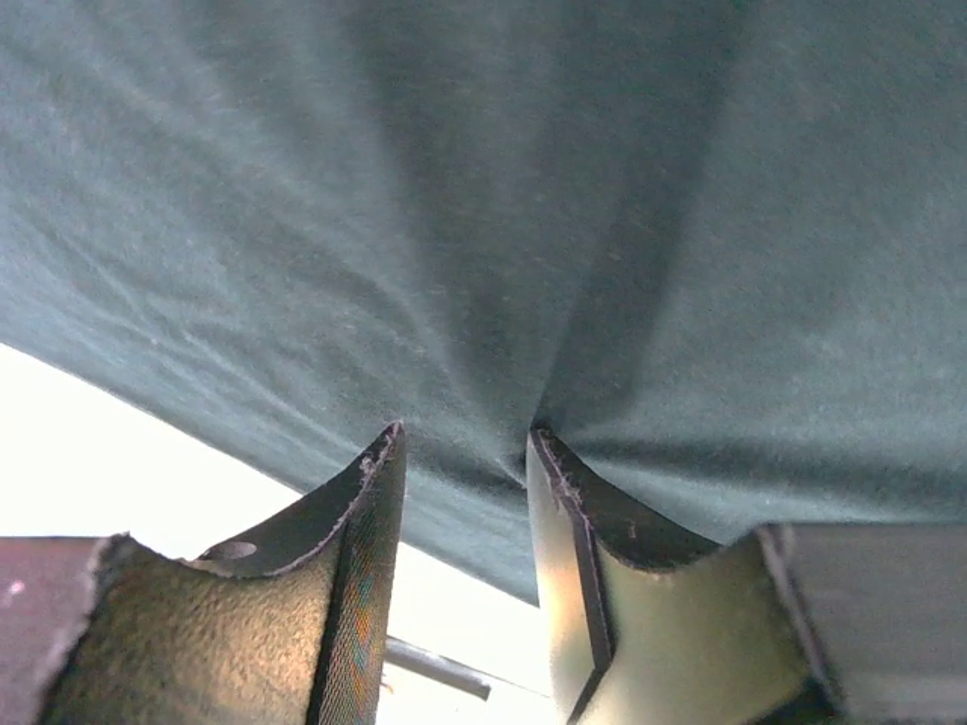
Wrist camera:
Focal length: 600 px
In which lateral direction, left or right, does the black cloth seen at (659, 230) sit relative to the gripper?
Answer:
Hmm, right.
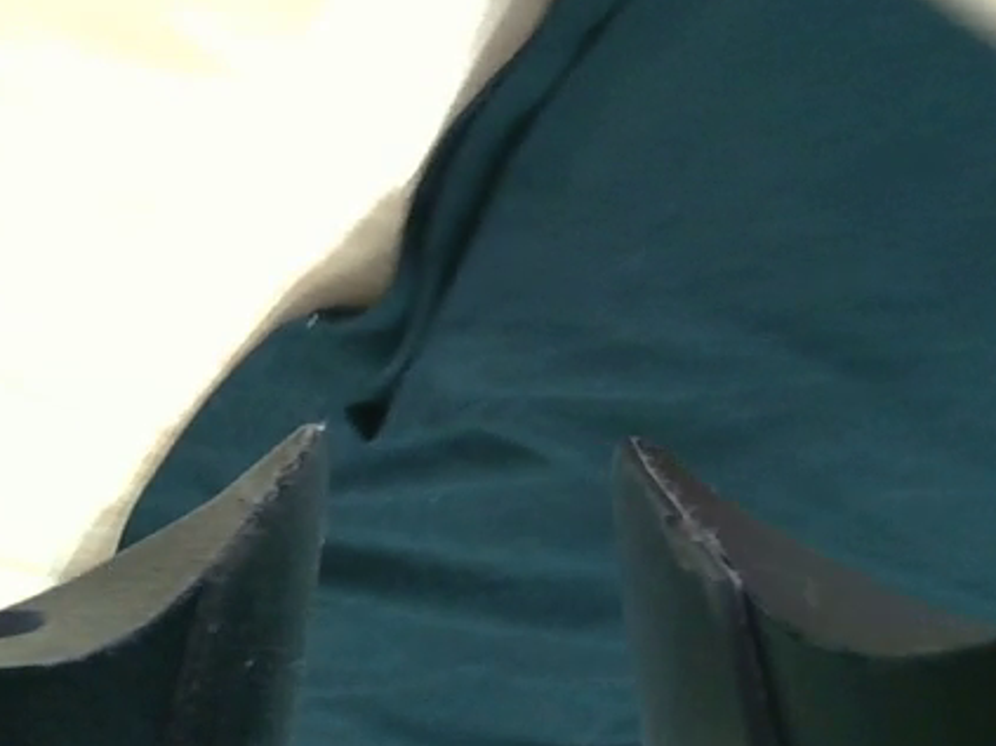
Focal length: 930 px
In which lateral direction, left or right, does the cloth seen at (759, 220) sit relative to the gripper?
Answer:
Hmm, right.
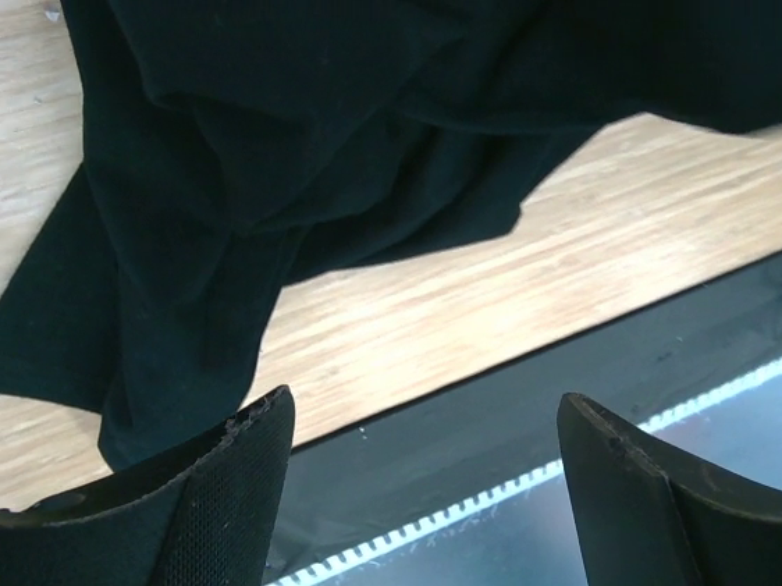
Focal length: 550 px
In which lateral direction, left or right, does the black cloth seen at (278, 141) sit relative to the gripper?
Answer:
Hmm, left.
